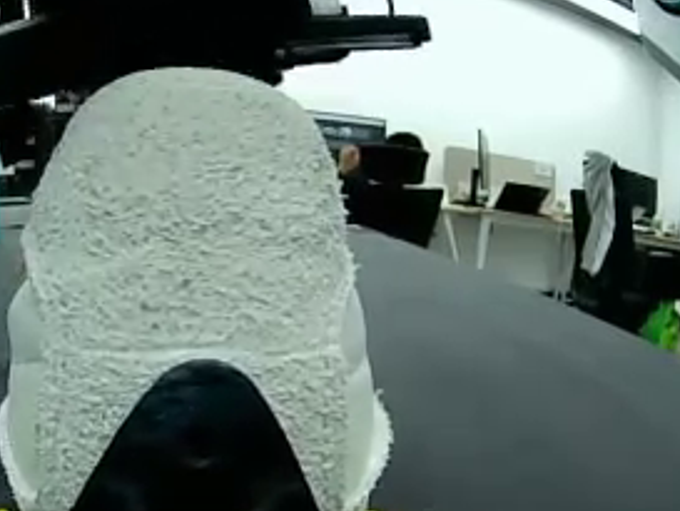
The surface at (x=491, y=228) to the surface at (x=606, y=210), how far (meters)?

About 1.14 metres

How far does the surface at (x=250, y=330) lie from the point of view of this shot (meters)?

About 0.09 metres

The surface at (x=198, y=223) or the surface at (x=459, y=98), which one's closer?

The surface at (x=198, y=223)

